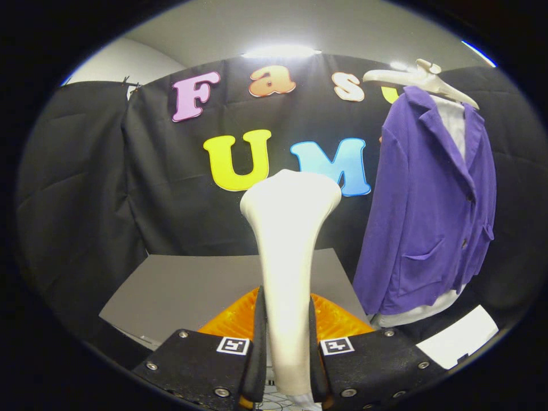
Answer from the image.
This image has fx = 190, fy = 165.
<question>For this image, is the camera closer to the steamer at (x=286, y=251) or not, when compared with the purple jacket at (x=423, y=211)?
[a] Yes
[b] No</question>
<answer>a</answer>
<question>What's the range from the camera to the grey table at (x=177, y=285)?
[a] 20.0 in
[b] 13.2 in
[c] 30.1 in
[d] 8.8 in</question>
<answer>b</answer>
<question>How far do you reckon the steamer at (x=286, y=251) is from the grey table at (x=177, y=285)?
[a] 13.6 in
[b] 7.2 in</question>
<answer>a</answer>
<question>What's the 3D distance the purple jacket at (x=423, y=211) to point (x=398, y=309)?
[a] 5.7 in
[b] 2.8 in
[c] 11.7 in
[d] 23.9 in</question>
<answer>c</answer>
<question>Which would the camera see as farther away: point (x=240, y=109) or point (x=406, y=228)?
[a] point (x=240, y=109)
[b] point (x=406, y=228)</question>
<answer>a</answer>
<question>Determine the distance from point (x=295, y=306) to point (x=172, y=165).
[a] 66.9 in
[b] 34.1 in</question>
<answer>b</answer>
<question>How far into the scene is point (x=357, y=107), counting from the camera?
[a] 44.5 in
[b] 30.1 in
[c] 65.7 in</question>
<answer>b</answer>
